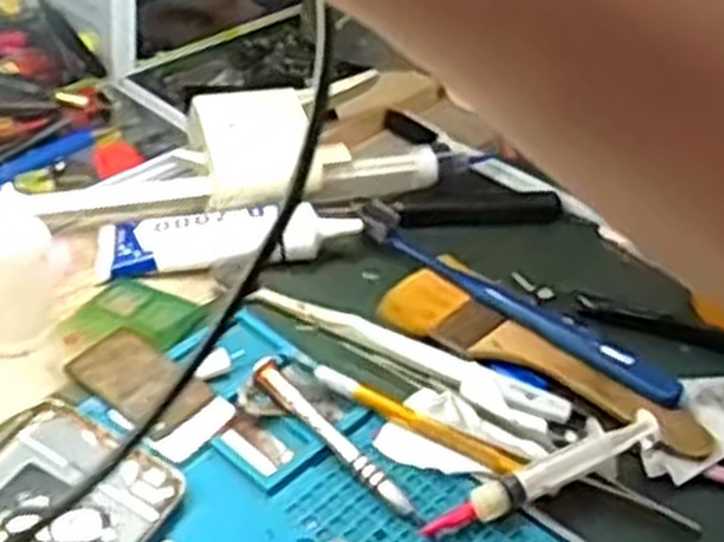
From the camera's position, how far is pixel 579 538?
449 mm

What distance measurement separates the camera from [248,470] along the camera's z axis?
1.485ft

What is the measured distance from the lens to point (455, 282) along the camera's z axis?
0.560 m

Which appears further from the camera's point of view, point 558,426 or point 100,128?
point 100,128

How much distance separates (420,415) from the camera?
480 millimetres

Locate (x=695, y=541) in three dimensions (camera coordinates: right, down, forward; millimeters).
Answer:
(136, 110, 453)

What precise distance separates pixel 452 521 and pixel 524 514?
0.101 feet

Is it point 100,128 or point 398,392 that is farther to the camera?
point 100,128

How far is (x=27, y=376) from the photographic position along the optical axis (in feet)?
1.556

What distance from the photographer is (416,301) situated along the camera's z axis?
538 millimetres

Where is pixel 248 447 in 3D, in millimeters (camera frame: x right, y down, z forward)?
(-49, 75, 463)

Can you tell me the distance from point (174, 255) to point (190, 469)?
5.29 inches

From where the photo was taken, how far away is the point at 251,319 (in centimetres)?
52.1

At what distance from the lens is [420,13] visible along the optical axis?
0.227 m

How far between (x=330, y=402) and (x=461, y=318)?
0.087 meters

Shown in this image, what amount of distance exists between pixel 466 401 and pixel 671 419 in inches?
3.70

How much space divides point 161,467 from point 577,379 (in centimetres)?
19.9

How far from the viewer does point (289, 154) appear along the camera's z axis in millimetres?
566

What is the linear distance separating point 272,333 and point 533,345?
0.126 meters

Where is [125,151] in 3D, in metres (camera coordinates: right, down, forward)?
(-0.141, -0.071, 0.623)
